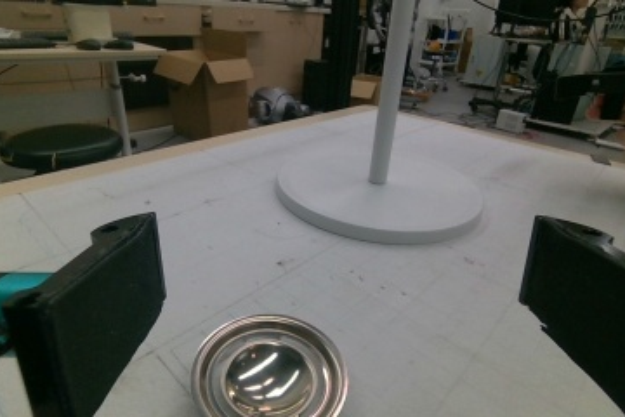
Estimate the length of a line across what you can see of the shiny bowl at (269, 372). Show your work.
Actual size ~ 7.5 cm
Edge pixels: (193, 365), (344, 365)
Apparent size = 344 - 193 = 151 px
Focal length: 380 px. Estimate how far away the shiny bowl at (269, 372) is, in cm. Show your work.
Depth = focal length * actual size / apparent size = 380 * 7.5 / 151 = 18.9 cm
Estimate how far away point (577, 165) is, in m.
0.510
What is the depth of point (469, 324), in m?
0.232
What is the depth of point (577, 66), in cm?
308.1
